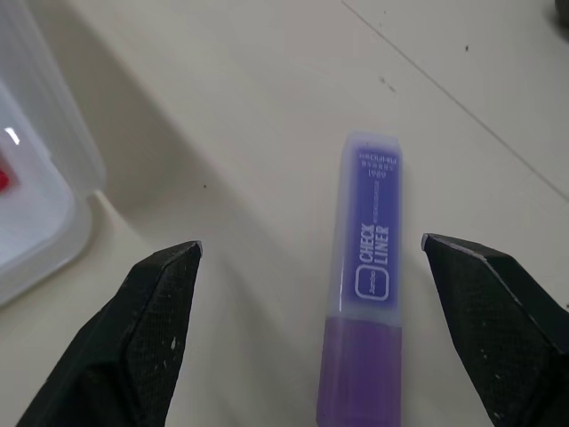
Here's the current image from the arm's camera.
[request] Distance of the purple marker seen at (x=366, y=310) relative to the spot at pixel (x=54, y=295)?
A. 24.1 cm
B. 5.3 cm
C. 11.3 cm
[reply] C
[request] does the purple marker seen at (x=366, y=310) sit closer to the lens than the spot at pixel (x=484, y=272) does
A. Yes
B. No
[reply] B
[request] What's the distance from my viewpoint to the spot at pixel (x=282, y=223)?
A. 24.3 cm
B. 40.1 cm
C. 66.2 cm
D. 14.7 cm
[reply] D
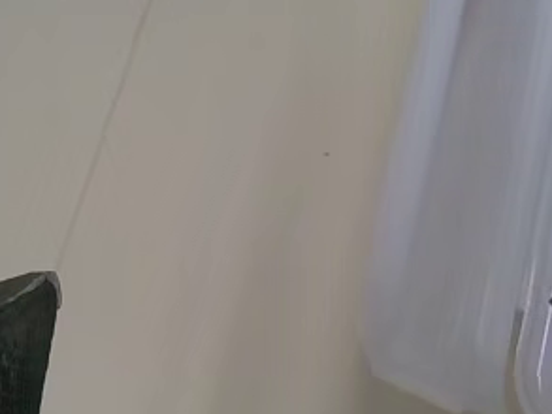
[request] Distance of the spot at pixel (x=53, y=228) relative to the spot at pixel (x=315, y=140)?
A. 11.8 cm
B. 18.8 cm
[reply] A
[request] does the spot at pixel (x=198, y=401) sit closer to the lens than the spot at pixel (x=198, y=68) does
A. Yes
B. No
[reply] A
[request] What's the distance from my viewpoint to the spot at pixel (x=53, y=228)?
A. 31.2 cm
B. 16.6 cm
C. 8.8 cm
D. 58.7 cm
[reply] A
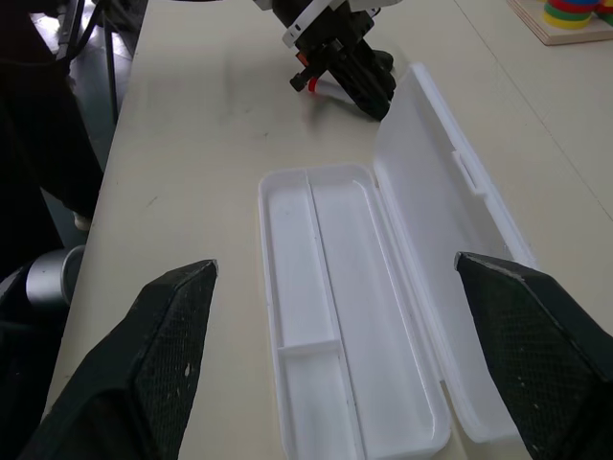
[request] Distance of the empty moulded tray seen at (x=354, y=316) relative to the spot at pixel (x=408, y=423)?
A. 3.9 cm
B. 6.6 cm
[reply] B
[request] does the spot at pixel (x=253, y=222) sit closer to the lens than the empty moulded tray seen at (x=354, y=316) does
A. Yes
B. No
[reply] B
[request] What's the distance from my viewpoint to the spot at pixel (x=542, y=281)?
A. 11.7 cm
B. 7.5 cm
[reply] B
